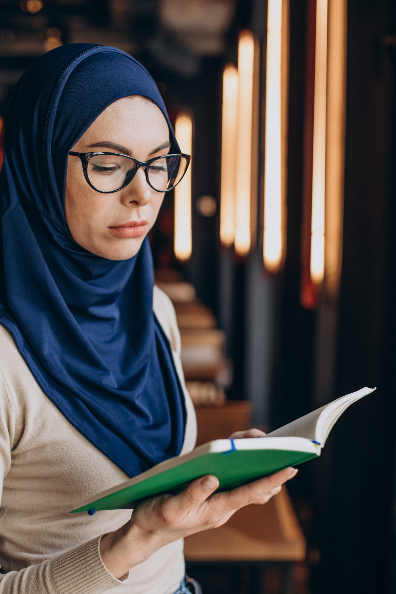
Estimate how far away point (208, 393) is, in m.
2.949
